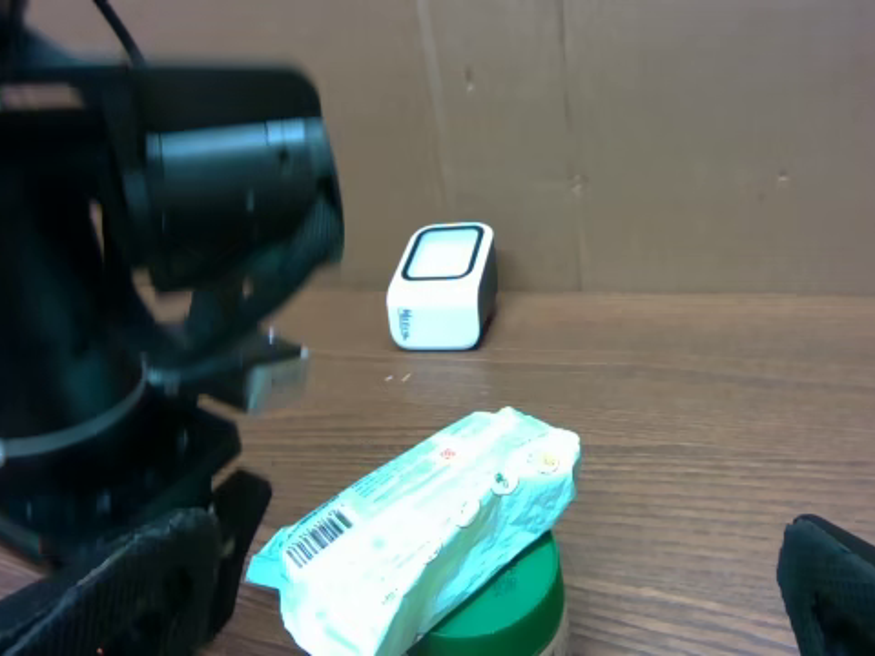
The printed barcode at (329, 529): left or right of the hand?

left

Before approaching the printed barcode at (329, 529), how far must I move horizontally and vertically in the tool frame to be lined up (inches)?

2.2 left, 2.7 down

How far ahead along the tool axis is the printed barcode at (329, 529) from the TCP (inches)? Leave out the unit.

3.0

